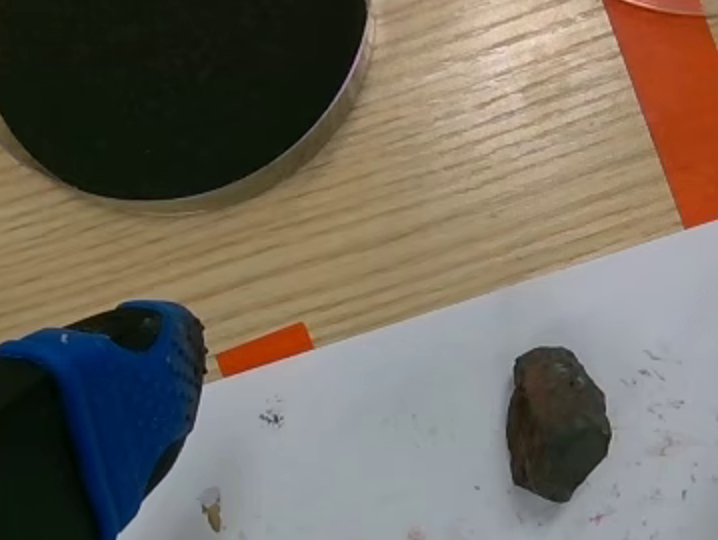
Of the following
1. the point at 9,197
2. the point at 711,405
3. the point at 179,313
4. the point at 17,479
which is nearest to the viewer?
the point at 17,479

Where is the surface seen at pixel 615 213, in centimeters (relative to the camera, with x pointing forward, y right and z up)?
(16.3, 5.4, 1.2)

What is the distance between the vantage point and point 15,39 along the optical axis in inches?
7.13

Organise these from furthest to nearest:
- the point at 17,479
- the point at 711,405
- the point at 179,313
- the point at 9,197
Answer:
the point at 9,197, the point at 711,405, the point at 179,313, the point at 17,479

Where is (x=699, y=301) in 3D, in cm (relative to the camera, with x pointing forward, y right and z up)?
(15.8, 7.1, -0.6)

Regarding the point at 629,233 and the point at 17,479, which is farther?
the point at 629,233

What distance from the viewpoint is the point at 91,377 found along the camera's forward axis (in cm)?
9.0

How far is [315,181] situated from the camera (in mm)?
171

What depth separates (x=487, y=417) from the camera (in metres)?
0.159

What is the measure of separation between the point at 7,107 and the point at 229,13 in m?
0.052

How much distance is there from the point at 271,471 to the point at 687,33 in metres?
0.129

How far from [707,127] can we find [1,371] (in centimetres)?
14.2

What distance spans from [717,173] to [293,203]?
3.55 inches

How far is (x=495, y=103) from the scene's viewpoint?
17.0 centimetres

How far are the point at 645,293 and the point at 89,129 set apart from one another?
0.122 metres

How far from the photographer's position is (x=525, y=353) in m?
0.153

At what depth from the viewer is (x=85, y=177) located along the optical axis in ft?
0.565

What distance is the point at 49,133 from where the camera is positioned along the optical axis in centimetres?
17.5

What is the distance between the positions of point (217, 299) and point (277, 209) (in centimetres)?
2.3

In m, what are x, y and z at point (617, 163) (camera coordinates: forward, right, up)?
(0.165, 0.055, 0.023)

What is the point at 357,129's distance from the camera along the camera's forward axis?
0.565ft

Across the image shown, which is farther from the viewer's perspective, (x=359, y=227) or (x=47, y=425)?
(x=359, y=227)

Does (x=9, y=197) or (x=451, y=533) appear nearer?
(x=451, y=533)
